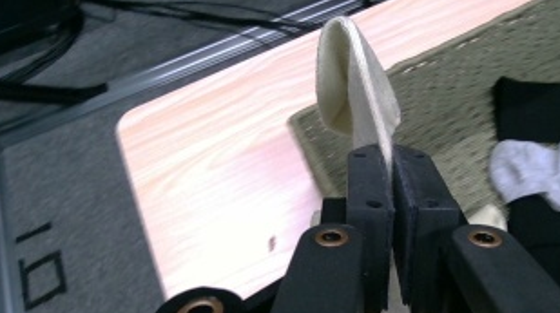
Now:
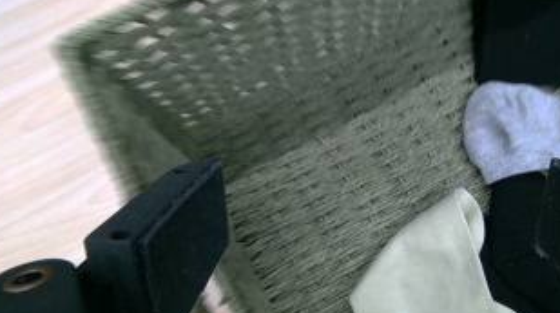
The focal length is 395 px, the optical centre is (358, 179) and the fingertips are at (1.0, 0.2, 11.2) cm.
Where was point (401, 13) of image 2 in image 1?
[449, 99]
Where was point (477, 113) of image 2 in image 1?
[498, 158]
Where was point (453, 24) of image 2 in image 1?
[481, 104]
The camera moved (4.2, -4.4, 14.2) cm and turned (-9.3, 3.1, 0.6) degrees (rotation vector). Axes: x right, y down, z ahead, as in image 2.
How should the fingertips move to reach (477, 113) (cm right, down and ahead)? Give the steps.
In image 1: (498, 158)
Lens distortion: small
With the camera's turn undone = (498, 158) rotated by (9.3, -3.1, -0.6) degrees = (477, 92)
Parallax in y = 92 - 113 = -21 px
Pixels from centre = 92 - 179 = -87 px
Depth = (focal length * move down - pixels from centre * move ahead) / parallax = (395 * (-4.4) - (-87) * 14.2) / (-21) = (-1738 - (-1235.4)) / (-21) = -502.6 / (-21) = 23.9 cm
Right of the camera = (x - centre x) * depth / focal length = (477 - 358) * 23.9 / 395 = 7.2 cm
Down from the camera = (y - centre y) * depth / focal length = (113 - 179) * 23.9 / 395 = -4.0 cm
From the fingertips = (right, down, depth) - fingertips = (7.2, -4.0, 23.9) - (1.0, 0.2, 11.2) = (6.2, -4.2, 12.7) cm
Would the fingertips close on that exact spot? no
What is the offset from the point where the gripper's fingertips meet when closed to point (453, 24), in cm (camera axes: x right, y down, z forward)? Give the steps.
In image 1: (481, 104)
Lens distortion: small
With the camera's turn undone = (481, 104) rotated by (9.3, -3.1, -0.6) degrees = (462, 35)
Parallax in y = 35 - 24 = 11 px
Pixels from centre = 35 - 179 = -144 px
Depth = (focal length * move down - pixels from centre * move ahead) / parallax = (395 * (-4.4) - (-144) * 14.2) / 11 = (-1738 - (-2044.8)) / 11 = 306.8 / 11 = 27.9 cm
Right of the camera = (x - centre x) * depth / focal length = (453 - 358) * 27.9 / 395 = 6.7 cm
Down from the camera = (y - centre y) * depth / focal length = (24 - 179) * 27.9 / 395 = -10.9 cm
From the fingertips = (right, down, depth) - fingertips = (6.7, -10.9, 27.9) - (1.0, 0.2, 11.2) = (5.7, -11.1, 16.7) cm
Would the fingertips close on that exact spot? no
